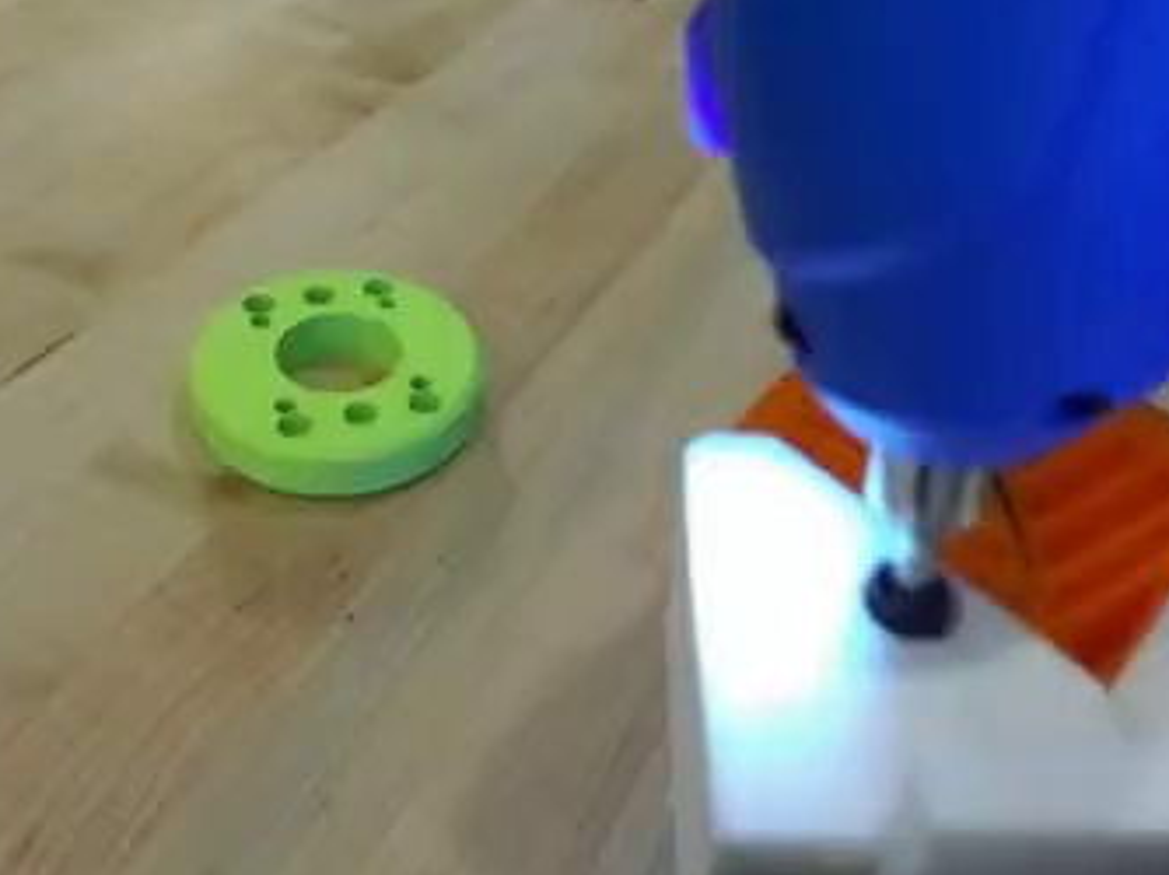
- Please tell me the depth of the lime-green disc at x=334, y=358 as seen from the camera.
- around 41.3 cm
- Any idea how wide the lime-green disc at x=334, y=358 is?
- around 8.5 cm
